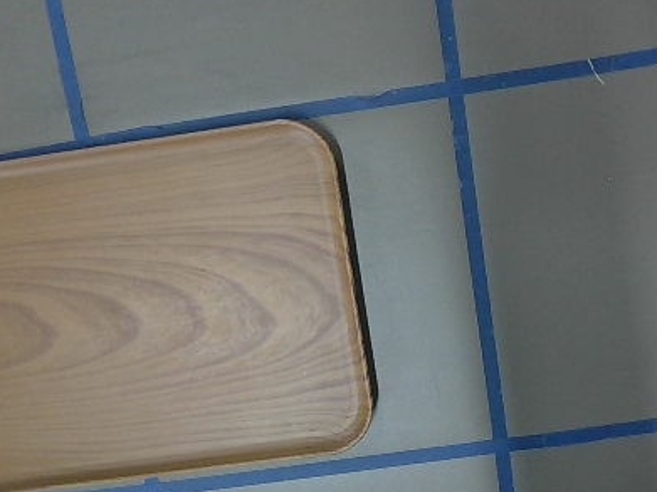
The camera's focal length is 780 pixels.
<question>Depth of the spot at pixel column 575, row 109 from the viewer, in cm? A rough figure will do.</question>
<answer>48</answer>
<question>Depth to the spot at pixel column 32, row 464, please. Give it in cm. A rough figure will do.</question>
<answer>56</answer>
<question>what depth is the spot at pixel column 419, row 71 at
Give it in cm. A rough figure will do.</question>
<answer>49</answer>
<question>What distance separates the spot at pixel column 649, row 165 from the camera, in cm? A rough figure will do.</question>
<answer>48</answer>
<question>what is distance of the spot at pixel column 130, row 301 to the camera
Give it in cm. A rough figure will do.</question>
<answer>53</answer>
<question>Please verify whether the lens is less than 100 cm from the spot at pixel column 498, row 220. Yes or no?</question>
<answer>yes</answer>
